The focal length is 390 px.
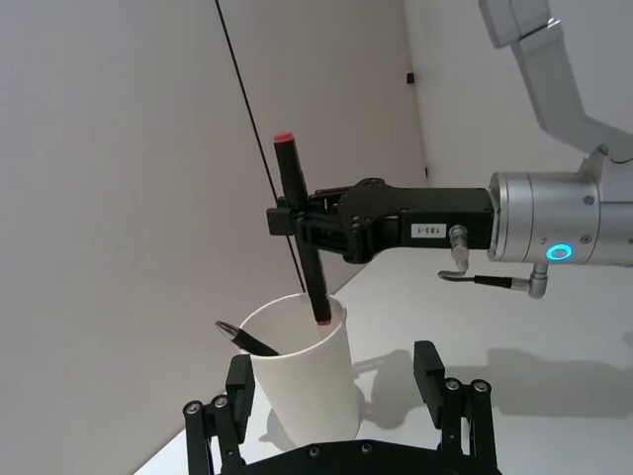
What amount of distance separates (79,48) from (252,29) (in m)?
0.200

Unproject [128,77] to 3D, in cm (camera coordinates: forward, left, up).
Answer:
(34.3, 16.8, 13.6)

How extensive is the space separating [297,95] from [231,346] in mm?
321

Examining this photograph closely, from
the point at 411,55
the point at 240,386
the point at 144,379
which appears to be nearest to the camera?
the point at 240,386

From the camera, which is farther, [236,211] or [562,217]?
[236,211]

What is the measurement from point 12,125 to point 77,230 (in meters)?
0.087

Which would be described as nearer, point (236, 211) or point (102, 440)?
point (102, 440)

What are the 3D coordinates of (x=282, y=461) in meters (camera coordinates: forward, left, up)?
(0.115, 0.011, -0.068)

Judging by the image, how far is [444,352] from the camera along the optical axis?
0.401 metres

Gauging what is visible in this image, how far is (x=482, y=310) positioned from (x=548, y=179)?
26.1 cm

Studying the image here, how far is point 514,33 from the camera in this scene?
0.194 m

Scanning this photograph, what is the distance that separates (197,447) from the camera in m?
0.138

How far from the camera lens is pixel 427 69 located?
0.700 meters

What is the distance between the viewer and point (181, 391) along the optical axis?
0.385 metres

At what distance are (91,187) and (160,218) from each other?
65mm

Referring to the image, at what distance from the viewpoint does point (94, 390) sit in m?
0.323

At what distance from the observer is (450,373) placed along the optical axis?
372 millimetres

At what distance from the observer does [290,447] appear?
0.344 m

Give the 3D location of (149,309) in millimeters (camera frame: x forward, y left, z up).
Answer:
(359, 156, -72)

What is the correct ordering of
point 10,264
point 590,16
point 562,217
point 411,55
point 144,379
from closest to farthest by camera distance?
point 562,217 < point 10,264 < point 144,379 < point 590,16 < point 411,55

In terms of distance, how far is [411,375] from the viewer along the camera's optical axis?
38.5 cm

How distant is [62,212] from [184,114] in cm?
14.6
